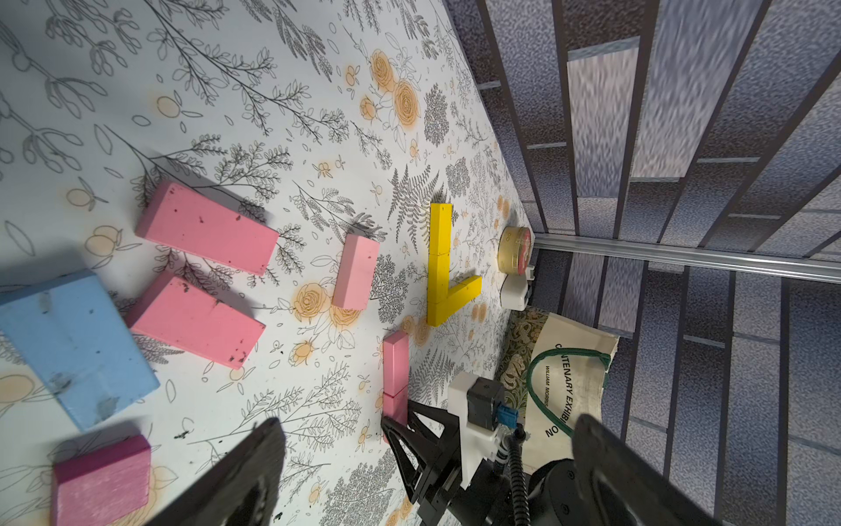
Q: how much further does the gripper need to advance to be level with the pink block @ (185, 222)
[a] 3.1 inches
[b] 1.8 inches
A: a
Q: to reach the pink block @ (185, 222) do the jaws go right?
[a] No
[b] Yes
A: a
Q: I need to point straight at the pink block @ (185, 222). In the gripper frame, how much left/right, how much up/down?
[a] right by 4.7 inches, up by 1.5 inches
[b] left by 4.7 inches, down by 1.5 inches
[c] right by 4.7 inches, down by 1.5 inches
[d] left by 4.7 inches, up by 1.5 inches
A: d
